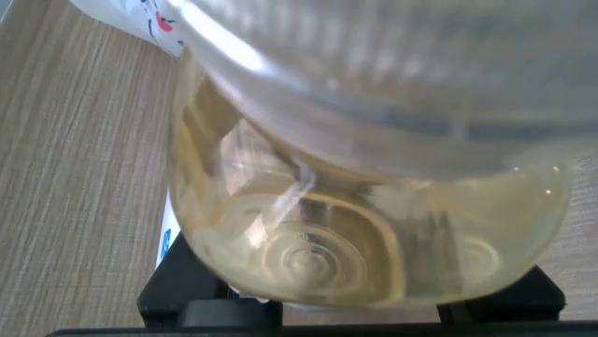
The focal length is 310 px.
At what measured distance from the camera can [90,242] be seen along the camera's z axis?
0.616ft

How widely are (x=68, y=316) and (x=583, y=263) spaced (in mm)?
391

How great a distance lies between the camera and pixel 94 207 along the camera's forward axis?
19.6 centimetres

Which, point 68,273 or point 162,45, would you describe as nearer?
point 68,273

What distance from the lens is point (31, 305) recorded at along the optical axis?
0.536ft

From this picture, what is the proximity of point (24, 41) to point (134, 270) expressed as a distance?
17.9cm

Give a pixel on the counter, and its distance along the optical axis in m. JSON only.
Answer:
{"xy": [76, 168], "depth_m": 0.199}

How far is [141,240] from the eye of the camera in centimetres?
20.4

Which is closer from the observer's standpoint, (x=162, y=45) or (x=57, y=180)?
(x=57, y=180)

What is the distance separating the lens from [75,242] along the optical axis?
18.4 cm

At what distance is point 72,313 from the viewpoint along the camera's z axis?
17.1 centimetres

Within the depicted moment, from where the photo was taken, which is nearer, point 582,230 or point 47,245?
point 47,245

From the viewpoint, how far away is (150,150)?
23.1cm

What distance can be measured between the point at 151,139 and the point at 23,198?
8.4cm

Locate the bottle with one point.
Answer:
(375, 187)

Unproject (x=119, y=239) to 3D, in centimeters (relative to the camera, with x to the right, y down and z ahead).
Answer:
(-11.7, 4.7, 19.7)

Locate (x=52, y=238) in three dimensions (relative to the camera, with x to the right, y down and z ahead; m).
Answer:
(-0.146, 0.042, 0.179)

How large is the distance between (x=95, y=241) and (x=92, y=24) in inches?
6.94

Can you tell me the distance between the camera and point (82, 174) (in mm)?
200
